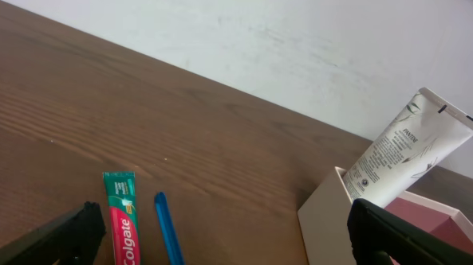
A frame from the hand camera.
- So that the arms' paths don't cross, which object should the left-hand arm in the image handle, the Colgate toothpaste tube seen at [119, 181] or the white Pantene tube seen at [431, 128]? Answer in JSON.
- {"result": "the Colgate toothpaste tube"}
- Suppose the image were accidentally flipped horizontally. Would the white Pantene tube seen at [431, 128] then show up to the left or right of the Colgate toothpaste tube seen at [119, 181]? Answer in JSON.
- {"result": "left"}
